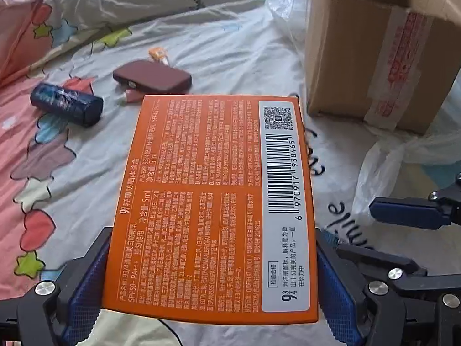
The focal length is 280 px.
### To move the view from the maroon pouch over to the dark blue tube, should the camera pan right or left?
Left

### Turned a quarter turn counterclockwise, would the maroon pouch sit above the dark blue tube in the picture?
Yes

